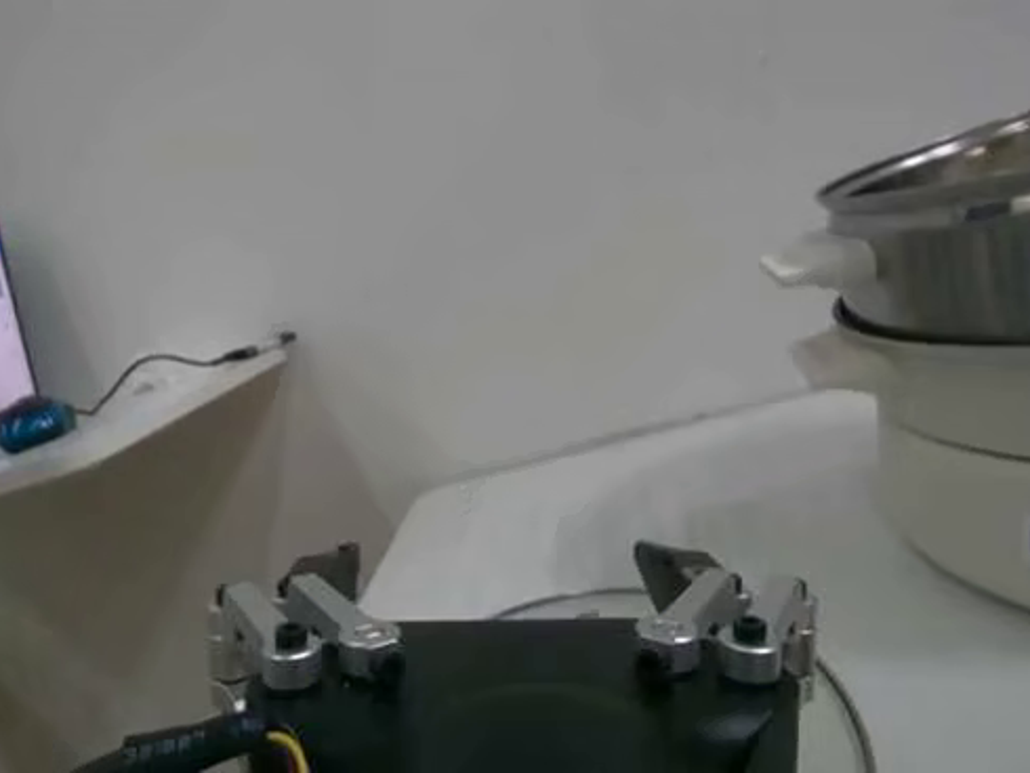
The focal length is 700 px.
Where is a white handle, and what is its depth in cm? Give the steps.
Location: (827, 261)
Edge pixels: (761, 260), (875, 260)
Span in the image = 875 − 761 = 114 px
Physical span ≈ 6.0 cm
Depth = focal length × physical span ÷ span in the image = 700 × 6.0 ÷ 114 = 36.8 cm
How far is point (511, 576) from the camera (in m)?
0.552
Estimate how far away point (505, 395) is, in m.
0.766
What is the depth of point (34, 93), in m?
0.747
